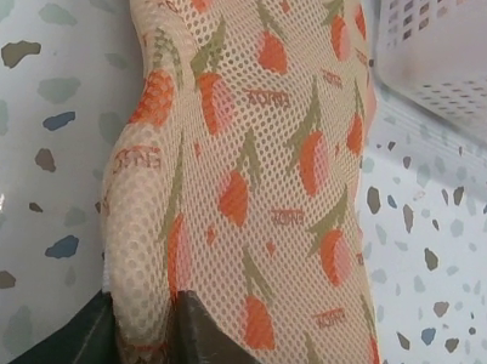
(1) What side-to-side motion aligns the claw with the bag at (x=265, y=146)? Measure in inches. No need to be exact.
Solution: right by 2 inches
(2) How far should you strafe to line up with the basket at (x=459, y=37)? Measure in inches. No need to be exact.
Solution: right by 7 inches
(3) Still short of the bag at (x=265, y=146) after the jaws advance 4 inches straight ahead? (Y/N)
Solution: N
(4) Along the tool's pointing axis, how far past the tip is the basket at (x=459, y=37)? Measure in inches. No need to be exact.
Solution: 7 inches
